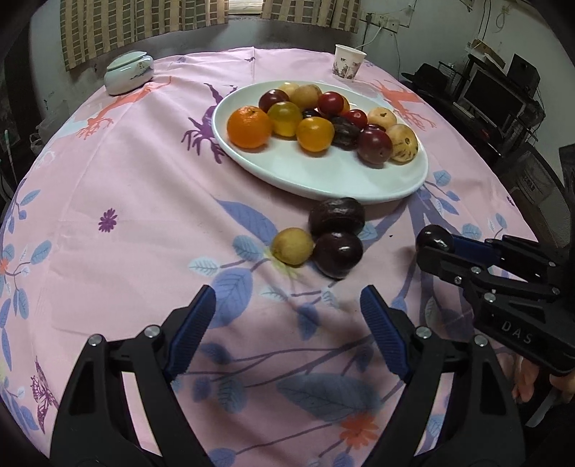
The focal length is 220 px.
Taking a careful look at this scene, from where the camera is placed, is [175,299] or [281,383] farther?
[175,299]

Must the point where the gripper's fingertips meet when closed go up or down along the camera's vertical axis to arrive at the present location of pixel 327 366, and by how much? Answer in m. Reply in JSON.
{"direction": "down", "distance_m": 0.053}

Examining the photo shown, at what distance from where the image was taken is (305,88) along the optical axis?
231 mm

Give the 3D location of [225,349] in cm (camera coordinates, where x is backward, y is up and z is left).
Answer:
(-12.0, -7.6, 3.9)

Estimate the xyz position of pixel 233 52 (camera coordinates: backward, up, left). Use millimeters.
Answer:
(-479, 512, 159)

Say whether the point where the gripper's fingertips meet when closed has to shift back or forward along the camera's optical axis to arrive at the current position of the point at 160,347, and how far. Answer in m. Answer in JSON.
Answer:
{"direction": "back", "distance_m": 0.064}

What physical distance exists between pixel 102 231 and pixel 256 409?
195 mm

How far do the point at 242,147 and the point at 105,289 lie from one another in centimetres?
18.4

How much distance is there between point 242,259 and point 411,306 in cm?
13.8

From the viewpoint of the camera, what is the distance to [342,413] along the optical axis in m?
0.100

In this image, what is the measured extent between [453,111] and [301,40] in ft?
2.762

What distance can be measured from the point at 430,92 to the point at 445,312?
1.235 m

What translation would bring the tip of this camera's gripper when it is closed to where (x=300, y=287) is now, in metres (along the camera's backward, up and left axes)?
(-0.015, -0.005, -0.009)

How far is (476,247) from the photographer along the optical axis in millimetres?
121

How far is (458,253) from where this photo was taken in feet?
0.435

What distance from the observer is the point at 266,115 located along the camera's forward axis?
0.204 m

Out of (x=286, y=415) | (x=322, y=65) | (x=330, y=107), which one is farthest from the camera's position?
(x=322, y=65)

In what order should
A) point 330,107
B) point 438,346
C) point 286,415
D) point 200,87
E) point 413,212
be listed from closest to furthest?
point 438,346 → point 286,415 → point 413,212 → point 330,107 → point 200,87

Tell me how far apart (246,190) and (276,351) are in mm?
132

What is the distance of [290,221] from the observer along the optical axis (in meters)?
0.179

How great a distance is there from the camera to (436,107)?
2.740 ft

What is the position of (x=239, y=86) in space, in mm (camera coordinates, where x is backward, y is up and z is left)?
(-331, 253, 87)

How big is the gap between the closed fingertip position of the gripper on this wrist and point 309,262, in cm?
3.8

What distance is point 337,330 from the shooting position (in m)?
0.134

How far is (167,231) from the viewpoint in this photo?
16.3 cm

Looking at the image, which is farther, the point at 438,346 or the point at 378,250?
the point at 378,250

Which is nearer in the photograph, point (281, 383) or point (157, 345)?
point (157, 345)
